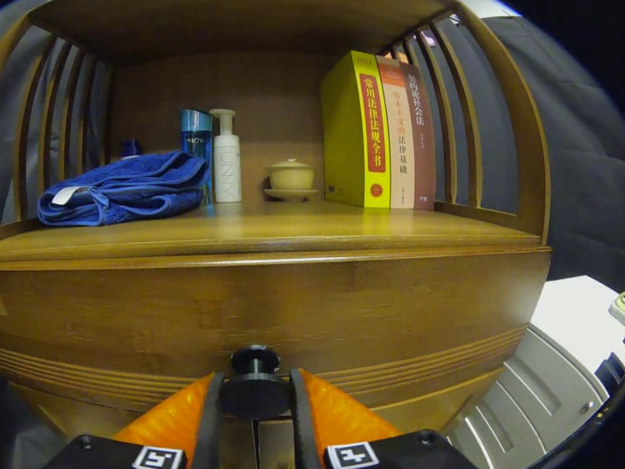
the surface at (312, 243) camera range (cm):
16.3
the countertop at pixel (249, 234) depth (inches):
6.6
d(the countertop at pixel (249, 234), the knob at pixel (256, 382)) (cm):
9.8
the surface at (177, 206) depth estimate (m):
0.261
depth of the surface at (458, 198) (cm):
38.1
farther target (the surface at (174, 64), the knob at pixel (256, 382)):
surface at (174, 64)
